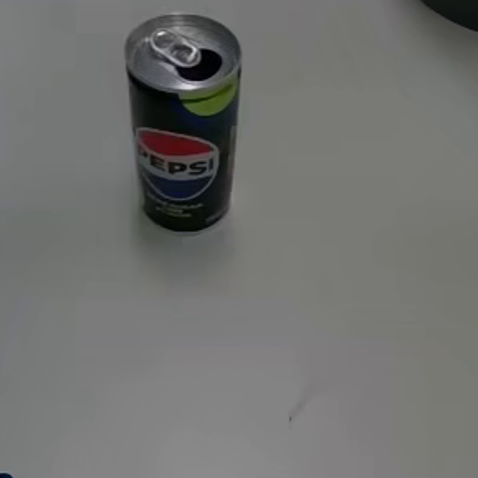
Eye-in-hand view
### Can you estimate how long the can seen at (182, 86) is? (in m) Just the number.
0.109

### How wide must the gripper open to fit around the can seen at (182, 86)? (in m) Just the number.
0.047

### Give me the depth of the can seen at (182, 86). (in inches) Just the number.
10.8

